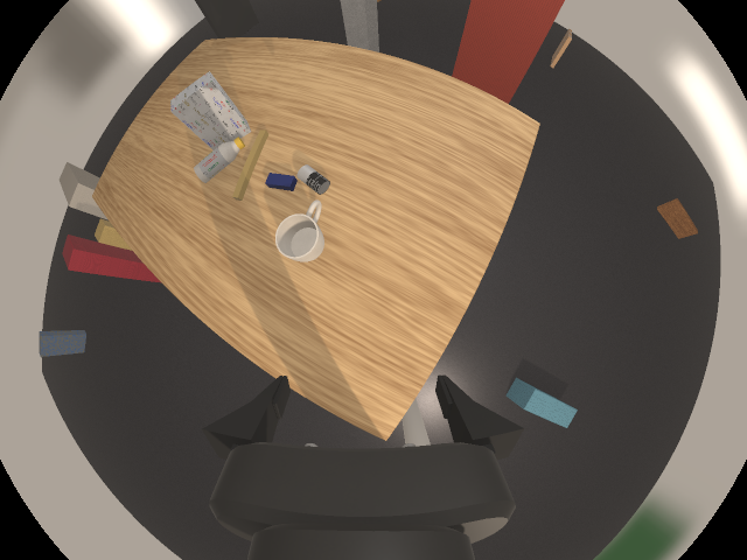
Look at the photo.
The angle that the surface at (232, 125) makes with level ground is 90 degrees.
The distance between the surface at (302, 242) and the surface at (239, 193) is 18.7 centimetres.
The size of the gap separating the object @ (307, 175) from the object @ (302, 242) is 2.7 centimetres.
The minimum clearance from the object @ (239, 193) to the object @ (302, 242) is 15.4 centimetres.
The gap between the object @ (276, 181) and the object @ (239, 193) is 5.8 centimetres.
